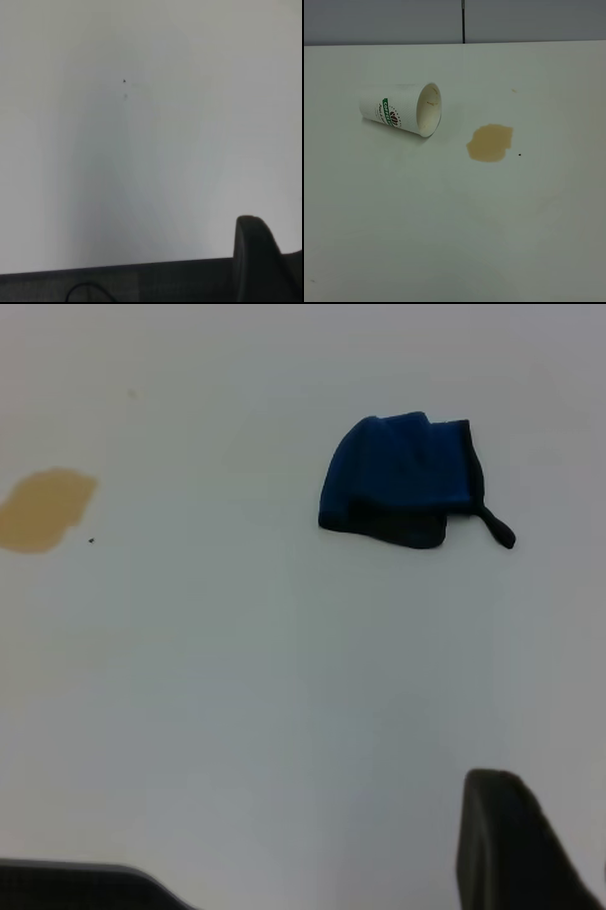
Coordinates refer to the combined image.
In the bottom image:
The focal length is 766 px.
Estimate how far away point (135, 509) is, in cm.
62.2
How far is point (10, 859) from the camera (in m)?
0.475
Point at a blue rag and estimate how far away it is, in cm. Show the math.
Location: (401, 481)
Edge pixels: (325, 480), (483, 480)
Span in the image = 483 - 325 = 158 px
Physical span ≈ 12.6 cm
Depth = focal length · physical span / span in the image = 766 · 12.6 / 158 = 61.1 cm
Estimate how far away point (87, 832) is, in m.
0.481
